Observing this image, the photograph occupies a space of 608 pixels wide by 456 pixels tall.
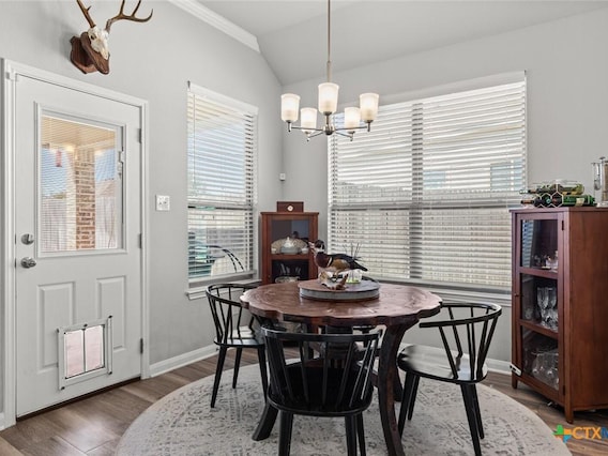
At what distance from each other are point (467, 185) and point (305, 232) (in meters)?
1.59

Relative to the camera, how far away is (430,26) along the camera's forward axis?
3660mm

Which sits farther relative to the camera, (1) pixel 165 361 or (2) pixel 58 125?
(1) pixel 165 361

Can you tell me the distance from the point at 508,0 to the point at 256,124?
8.22ft

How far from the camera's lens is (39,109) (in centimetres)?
267

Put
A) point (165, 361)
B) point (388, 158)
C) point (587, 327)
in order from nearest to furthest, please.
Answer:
point (587, 327), point (165, 361), point (388, 158)

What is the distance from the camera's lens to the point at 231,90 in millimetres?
4153

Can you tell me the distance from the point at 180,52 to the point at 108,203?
1469mm

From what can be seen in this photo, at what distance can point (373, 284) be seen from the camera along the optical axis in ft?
8.81

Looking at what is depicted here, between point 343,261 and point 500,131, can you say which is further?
point 500,131

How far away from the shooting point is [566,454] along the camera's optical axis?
87.7 inches

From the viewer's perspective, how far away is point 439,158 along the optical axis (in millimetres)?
3846

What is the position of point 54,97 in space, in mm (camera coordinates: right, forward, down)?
(-1629, 2746, -847)

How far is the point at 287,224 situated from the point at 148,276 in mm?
1505

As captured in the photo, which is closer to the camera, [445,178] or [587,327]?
[587,327]

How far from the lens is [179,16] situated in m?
3.59

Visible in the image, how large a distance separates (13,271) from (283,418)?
189cm

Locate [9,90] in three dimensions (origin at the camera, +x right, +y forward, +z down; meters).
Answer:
(-1.76, 2.51, -0.82)

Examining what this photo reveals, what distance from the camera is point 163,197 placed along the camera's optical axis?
3477 millimetres

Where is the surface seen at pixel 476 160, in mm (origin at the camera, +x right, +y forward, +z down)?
(1492, 3656, -586)

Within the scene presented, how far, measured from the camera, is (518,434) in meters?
2.43

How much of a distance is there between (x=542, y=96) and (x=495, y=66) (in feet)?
1.54

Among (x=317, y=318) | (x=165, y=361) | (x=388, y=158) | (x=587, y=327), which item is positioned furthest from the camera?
(x=388, y=158)
